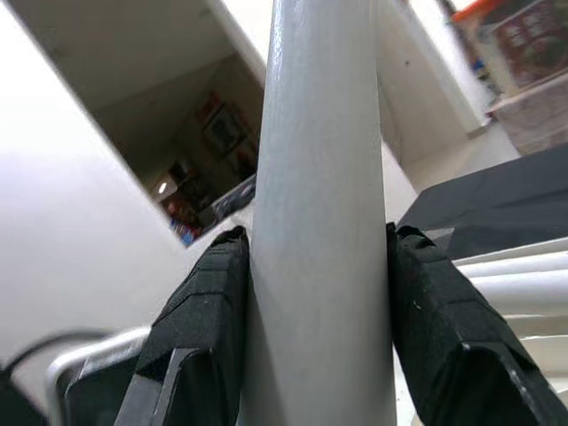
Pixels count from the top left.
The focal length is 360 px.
the leg at (324, 213) camera range	7.8 centimetres.
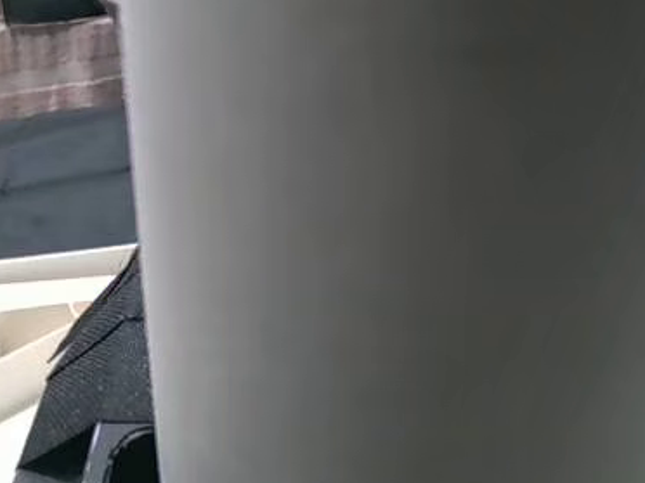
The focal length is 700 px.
the point at (260, 148) camera range	4.4 centimetres.
